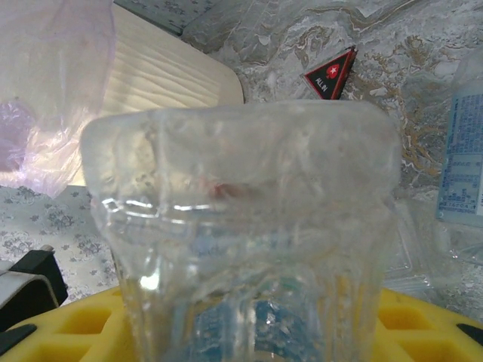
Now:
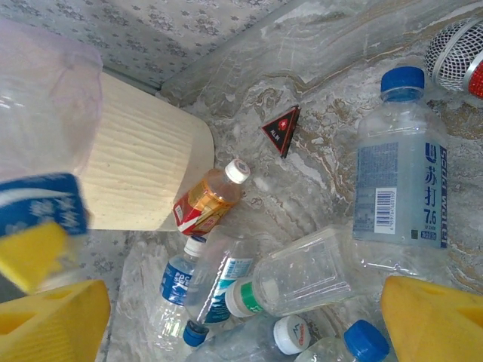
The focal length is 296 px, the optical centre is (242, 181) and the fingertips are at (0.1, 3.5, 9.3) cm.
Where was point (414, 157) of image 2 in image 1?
out of view
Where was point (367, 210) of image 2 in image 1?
[466, 184]
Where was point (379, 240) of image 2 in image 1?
[480, 225]
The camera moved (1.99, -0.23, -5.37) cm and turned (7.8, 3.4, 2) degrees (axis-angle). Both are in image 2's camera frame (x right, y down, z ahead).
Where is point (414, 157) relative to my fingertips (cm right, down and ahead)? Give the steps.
Match in image 1: out of view, so can't triangulate
Estimated depth ~ 20.4 cm
Right of the camera ~ 12.0 cm
Down from the camera ~ -1.6 cm
From the fingertips = (right, down, depth) - fingertips = (12.0, -1.6, 20.4) - (0.1, 3.5, 9.3) = (11.9, -5.1, 11.1) cm
Between the fingers? no
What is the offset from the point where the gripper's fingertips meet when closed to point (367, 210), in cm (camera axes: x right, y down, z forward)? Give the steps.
Match in image 1: (466, 184)
Lens distortion: small
Without the rotation = (466, 184) rotated by (-7.8, -3.4, -2) degrees = (442, 216)
Disparity in x = 442 - 367 = 75 px
Pixels from centre = 442 - 242 = 200 px
Depth = (focal length * move right - pixels from centre * move ahead) / disparity = (296 * 1.99 - 200 * (-5.37)) / 75 = (589.04 - (-1074)) / 75 = 1663.04 / 75 = 22.2 cm
Right of the camera = (x - centre x) * depth / focal length = (367 - 242) * 22.2 / 296 = 9.4 cm
Down from the camera = (y - centre y) * depth / focal length = (210 - 181) * 22.2 / 296 = 2.2 cm
From the fingertips = (right, down, depth) - fingertips = (9.4, 2.2, 22.2) - (0.1, 3.5, 9.3) = (9.3, -1.3, 12.9) cm
Between the fingers? no
